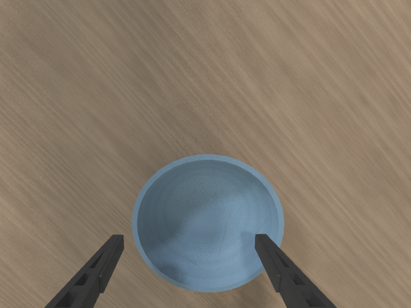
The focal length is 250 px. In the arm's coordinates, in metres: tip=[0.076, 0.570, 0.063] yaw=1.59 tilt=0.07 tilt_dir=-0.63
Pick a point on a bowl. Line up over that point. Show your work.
Bowl: pixel (205, 222)
Where the gripper would land: (191, 212)
Offset right in the picture ≈ 0.010 m
Offset up in the picture ≈ -0.007 m
Picture right, in the arm's axes = (cos(yaw), sin(yaw)) = (cos(1.59), sin(1.59)) = (-0.019, 1.000)
Picture up, in the arm's axes = (-sin(yaw), cos(yaw)) = (-1.000, -0.019)
Move = offset right × picture right + offset up × picture up = 0.010 × (-0.019, 1.000) + (-0.007) × (-1.000, -0.019) = (0.007, 0.010) m
Target = tip + move = (0.076, 0.570) + (0.007, 0.010) = (0.083, 0.580) m
Distance to move = √(0.007² + 0.010²) = 0.012 m
Already lined up (within 0.02 m)? 0.012 < 0.02, so yes
